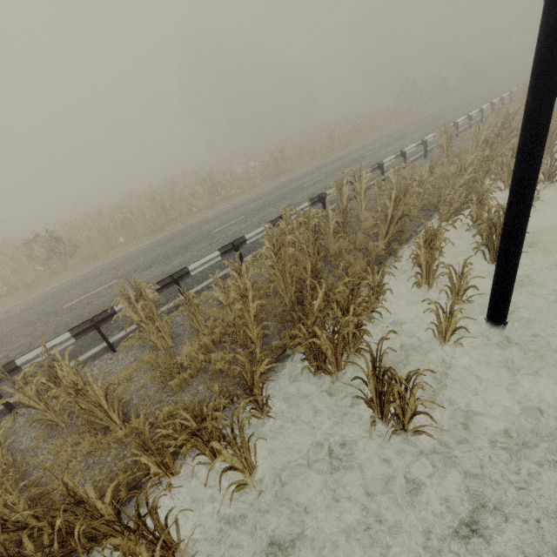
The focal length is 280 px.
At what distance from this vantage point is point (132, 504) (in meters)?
3.91

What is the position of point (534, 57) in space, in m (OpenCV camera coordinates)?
(2.84, -2.45, 3.09)

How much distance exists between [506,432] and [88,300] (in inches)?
424

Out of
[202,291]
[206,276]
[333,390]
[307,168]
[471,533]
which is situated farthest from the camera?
[307,168]

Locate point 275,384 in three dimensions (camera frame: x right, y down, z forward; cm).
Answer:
(-6, 195, 514)

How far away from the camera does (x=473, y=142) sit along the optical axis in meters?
11.4

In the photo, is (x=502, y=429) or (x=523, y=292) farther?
(x=523, y=292)

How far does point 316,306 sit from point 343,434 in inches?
82.2

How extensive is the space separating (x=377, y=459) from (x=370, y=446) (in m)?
0.20

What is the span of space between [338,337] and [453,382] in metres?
2.05

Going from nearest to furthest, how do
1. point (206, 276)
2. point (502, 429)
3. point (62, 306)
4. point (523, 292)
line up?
point (502, 429) → point (523, 292) → point (206, 276) → point (62, 306)

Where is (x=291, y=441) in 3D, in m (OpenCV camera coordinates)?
(0.21, 2.55, 4.34)

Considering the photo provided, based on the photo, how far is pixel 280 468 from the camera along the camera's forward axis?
4.05 meters

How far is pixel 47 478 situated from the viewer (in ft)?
14.0

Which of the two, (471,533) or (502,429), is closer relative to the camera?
(471,533)

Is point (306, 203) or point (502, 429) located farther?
point (306, 203)

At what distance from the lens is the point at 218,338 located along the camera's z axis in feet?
19.1

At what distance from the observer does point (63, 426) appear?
16.5 ft
